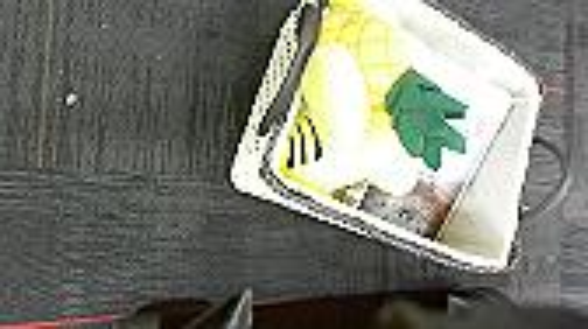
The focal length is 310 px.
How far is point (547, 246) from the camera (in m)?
0.753
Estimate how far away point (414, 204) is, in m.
0.508
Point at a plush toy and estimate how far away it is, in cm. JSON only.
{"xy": [372, 134], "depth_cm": 34.3}
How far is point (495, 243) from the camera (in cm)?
45.3
